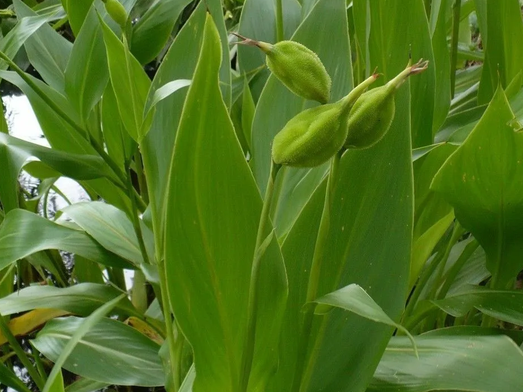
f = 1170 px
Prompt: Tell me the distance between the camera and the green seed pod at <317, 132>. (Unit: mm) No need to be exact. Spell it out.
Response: six hundred thirty-five millimetres

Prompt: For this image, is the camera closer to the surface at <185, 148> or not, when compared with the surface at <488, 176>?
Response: yes

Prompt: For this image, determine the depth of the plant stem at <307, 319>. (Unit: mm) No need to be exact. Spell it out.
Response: seven hundred seventy-seven millimetres

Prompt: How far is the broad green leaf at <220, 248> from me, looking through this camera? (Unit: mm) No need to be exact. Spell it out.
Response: seven hundred fifty-four millimetres

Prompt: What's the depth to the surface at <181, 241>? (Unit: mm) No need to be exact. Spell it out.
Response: seven hundred forty-two millimetres

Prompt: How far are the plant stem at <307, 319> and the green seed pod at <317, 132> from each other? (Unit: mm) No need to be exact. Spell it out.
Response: one hundred eighty-five millimetres

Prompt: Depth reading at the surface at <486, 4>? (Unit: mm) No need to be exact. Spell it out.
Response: nine hundred ninety-seven millimetres

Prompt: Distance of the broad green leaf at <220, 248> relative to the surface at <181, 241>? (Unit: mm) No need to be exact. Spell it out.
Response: twenty-six millimetres

